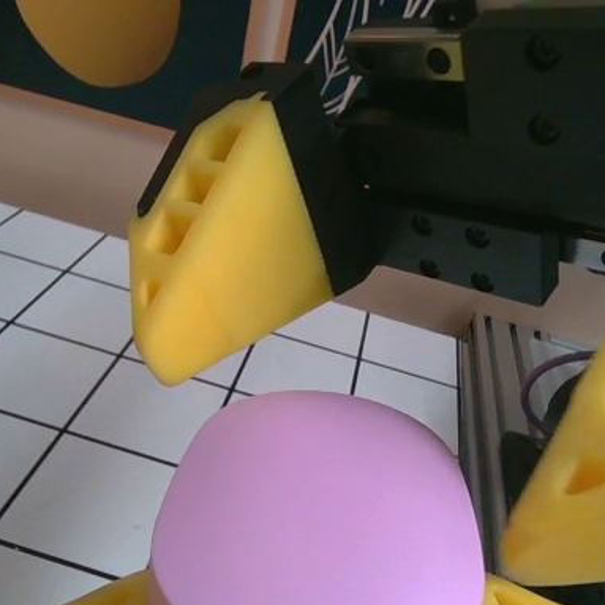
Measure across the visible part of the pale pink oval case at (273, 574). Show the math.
Actual span ≈ 3.7 cm
Endpoints: (152, 574), (484, 574)
Span in the image = 484 - 152 = 332 px
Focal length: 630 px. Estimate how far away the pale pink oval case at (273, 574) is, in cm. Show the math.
Depth = focal length · actual span / span in the image = 630 · 3.7 / 332 = 7.0 cm
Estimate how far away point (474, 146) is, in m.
0.139
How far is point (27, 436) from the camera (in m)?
0.441
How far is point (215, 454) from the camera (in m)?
0.083
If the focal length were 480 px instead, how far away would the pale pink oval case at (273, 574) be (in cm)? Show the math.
Depth = focal length · actual span / span in the image = 480 · 3.7 / 332 = 5.3 cm
